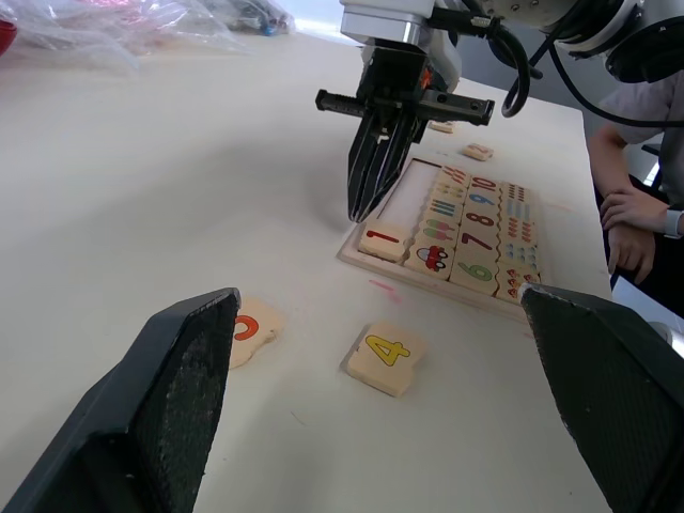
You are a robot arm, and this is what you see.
Need depth of the surface at (348, 491) from the camera. 14.1 centimetres
I want to know how far the surface at (284, 476) is from the camera. 14.1 centimetres
Not the pixel distance, the real one: how far is the surface at (657, 497) from the surface at (294, 351)? 14.1 centimetres
How far into the scene is the surface at (294, 351), counting from the camera? 18.5 centimetres
How far is the surface at (401, 297) away from the surface at (249, 429)? 10.9 centimetres
What depth would a depth sensor at the camera report for the surface at (401, 297)? 22.9 centimetres
Distance of the surface at (315, 404) from the lens? 16.6 centimetres
